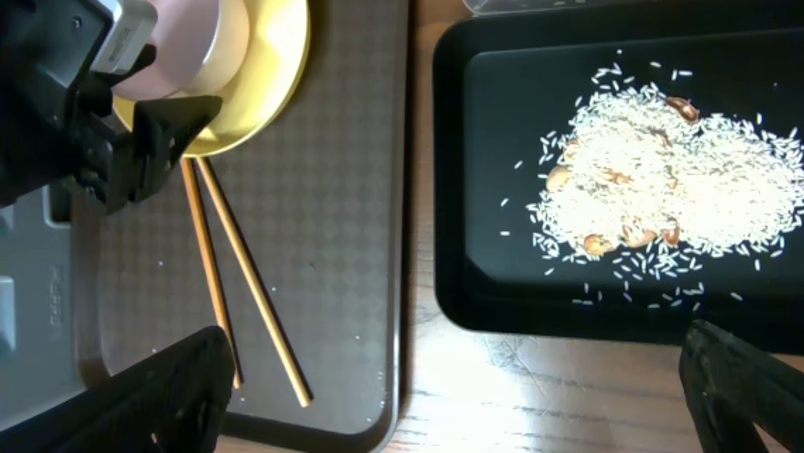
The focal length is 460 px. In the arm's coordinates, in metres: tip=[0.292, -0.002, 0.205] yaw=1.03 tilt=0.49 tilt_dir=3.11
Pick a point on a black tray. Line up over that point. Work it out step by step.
Black tray: at (792, 51)
Spot straight below the gripper: (529, 247)
Error right in the image ≈ 0.148 m
Error up in the image ≈ 0.118 m
Image right, in the arm's axes = (cos(yaw), sin(yaw)) = (cos(1.03), sin(1.03)) = (0.515, 0.857)
Image up, in the arm's axes = (-sin(yaw), cos(yaw)) = (-0.857, 0.515)
Move = error right × image right + error up × image up = 0.148 × (0.515, 0.857) + 0.118 × (-0.857, 0.515) = (-0.025, 0.188) m
New position = tip + move = (0.292, -0.002) + (-0.025, 0.188) = (0.267, 0.186) m
Distance to move = √((-0.025)² + 0.188²) = 0.190 m
Lined up before moving (within 0.02 m)? 0.190 ≥ 0.02, so no
